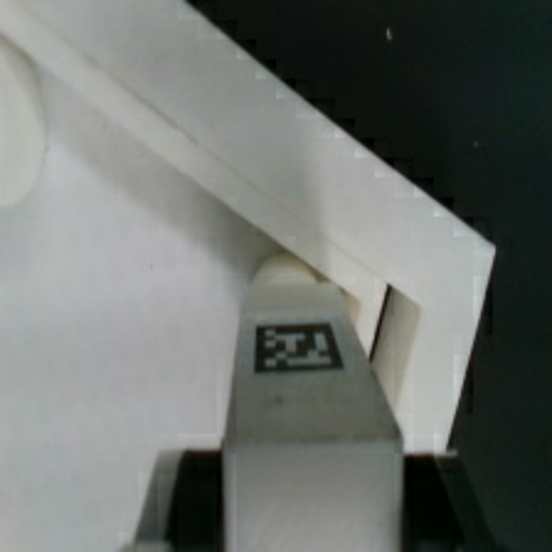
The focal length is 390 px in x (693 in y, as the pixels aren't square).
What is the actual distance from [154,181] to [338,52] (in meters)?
0.077

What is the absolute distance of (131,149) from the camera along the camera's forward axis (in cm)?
15.0

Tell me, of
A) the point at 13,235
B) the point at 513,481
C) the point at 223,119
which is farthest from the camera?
the point at 513,481

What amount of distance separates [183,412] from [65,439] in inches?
1.89

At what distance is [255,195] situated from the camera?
0.127m

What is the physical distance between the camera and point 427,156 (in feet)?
0.516

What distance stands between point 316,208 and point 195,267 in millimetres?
55

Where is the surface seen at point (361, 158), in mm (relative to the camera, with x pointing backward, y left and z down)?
(-127, -26, -21)

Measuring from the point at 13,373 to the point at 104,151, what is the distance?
2.47 inches

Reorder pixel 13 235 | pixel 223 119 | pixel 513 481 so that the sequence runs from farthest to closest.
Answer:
pixel 513 481 > pixel 13 235 > pixel 223 119

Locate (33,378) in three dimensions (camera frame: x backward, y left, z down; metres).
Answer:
(-0.156, 0.099, 0.024)

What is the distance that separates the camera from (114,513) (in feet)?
0.537

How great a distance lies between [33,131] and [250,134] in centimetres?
8.1

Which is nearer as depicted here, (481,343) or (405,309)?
(405,309)

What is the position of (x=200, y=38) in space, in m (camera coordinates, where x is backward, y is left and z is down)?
(-0.121, 0.025, -0.041)

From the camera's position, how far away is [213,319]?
0.158 m

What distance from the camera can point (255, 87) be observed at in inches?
4.85

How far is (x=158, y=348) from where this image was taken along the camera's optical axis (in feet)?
0.519

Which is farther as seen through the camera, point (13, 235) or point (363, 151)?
point (13, 235)

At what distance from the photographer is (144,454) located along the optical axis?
16.2cm

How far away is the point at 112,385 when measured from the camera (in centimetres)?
15.8

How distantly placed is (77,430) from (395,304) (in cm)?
13.0
